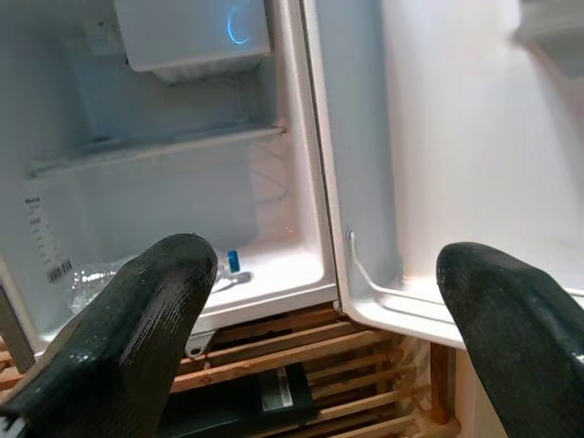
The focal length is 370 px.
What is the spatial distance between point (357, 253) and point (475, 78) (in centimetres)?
16.6

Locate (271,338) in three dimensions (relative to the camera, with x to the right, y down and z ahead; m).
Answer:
(-0.028, 0.140, 0.440)

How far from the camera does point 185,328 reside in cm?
8.6

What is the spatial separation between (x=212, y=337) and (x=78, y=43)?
1.714 feet

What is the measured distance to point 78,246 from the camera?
0.523 m

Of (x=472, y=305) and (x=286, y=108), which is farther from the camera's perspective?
(x=286, y=108)

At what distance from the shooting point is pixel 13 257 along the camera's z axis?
1.314 feet

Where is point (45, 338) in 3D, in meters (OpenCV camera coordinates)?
(-0.284, 0.134, 0.420)

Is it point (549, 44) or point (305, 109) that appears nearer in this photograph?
point (549, 44)

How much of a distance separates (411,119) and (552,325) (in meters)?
0.274

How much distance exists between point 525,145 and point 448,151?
2.12 inches

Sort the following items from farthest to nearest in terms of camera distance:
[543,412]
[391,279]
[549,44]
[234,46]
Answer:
1. [234,46]
2. [391,279]
3. [549,44]
4. [543,412]

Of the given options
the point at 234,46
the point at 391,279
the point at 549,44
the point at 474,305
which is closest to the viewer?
the point at 474,305

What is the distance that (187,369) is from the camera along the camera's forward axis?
1.375 feet

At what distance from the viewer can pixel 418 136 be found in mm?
312

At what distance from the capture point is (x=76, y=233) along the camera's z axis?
0.522 metres

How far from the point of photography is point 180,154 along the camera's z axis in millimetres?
548

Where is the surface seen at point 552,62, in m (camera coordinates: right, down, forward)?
(0.169, -0.104, 0.243)

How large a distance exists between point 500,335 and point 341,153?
23.9 cm

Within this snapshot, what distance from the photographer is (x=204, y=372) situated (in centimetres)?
40.1

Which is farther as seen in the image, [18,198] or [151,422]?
[18,198]

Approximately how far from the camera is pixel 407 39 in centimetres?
29.0

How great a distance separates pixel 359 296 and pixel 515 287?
27.3 cm
